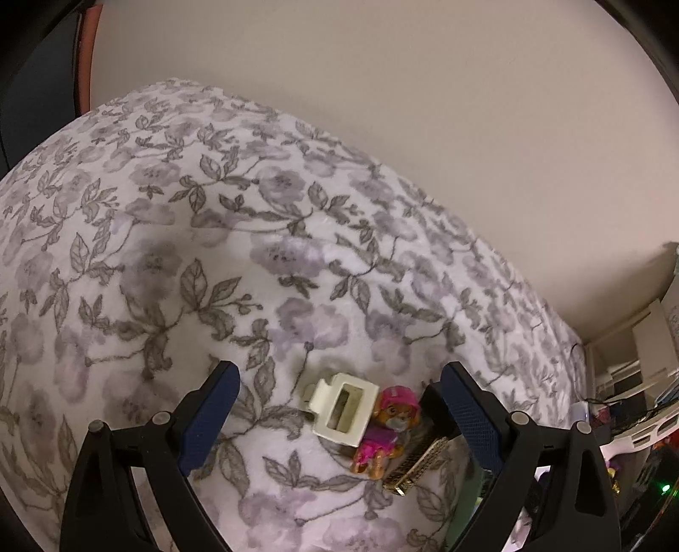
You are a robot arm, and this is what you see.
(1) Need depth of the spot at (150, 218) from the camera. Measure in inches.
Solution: about 8.1 in
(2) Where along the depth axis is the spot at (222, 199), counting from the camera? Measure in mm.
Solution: about 251 mm
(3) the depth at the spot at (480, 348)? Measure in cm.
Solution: about 28.0 cm
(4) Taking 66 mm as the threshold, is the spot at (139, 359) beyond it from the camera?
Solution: yep
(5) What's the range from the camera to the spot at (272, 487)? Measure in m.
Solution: about 0.144 m
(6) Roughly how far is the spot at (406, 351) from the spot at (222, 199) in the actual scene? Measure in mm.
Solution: about 249 mm
